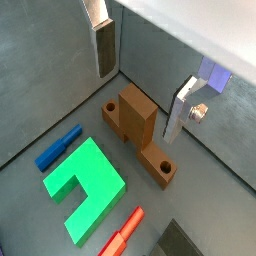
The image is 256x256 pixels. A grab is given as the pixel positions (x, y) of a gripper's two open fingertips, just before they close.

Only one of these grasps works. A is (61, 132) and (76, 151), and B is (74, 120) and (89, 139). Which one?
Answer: A

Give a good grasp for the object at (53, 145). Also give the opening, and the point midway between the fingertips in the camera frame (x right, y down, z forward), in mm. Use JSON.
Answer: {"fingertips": [[59, 133], [75, 154]], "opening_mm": 56, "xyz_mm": [-121, 23, 327]}

